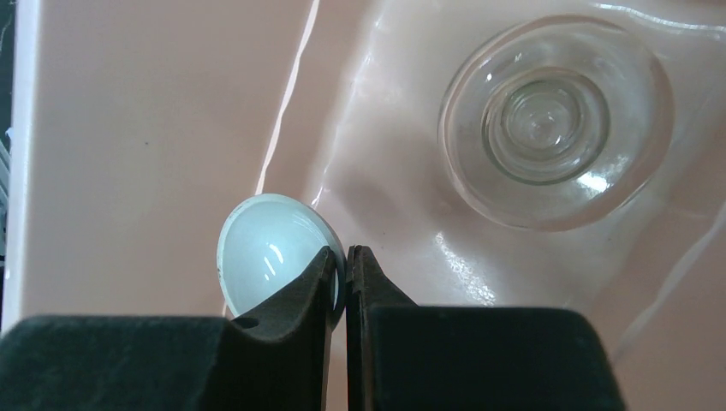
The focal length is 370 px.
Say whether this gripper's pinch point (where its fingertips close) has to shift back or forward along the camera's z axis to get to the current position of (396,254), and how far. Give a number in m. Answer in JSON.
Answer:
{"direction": "forward", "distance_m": 0.066}

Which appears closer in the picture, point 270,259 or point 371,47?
point 270,259

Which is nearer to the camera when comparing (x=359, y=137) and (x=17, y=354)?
(x=17, y=354)

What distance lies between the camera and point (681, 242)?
0.512 feet

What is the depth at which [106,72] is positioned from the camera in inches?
4.47

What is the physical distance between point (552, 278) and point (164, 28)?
19.6 cm

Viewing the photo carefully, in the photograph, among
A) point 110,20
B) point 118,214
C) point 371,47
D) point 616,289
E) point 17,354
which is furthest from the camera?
point 371,47

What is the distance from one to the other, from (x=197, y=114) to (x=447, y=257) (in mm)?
142

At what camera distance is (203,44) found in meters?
0.136

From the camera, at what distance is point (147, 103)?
12.9 centimetres

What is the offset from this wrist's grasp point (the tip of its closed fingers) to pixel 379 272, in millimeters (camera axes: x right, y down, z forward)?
(13, 1, -41)

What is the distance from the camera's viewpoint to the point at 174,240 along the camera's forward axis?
16.8cm

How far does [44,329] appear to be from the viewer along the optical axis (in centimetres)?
3.3

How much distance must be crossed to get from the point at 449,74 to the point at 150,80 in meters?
0.134

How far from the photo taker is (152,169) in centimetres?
14.3

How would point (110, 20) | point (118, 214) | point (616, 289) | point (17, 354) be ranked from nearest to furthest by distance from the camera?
1. point (17, 354)
2. point (110, 20)
3. point (118, 214)
4. point (616, 289)

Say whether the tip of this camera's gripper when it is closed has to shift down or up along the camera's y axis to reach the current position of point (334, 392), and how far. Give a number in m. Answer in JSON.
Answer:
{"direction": "down", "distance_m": 0.098}

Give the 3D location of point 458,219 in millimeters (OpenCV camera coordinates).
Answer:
(51, 6, 199)

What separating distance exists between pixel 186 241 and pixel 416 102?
135 mm

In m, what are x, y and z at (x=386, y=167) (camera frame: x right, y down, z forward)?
(0.013, -0.024, 0.210)

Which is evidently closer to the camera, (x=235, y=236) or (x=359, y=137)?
(x=235, y=236)

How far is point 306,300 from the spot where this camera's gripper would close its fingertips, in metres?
0.063

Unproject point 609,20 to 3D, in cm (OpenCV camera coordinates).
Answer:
(10.5, -8.1, 15.7)

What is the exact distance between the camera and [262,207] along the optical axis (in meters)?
0.154

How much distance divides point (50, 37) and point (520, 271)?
20.4 cm

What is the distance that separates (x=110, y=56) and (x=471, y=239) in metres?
0.172

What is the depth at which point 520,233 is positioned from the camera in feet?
0.614
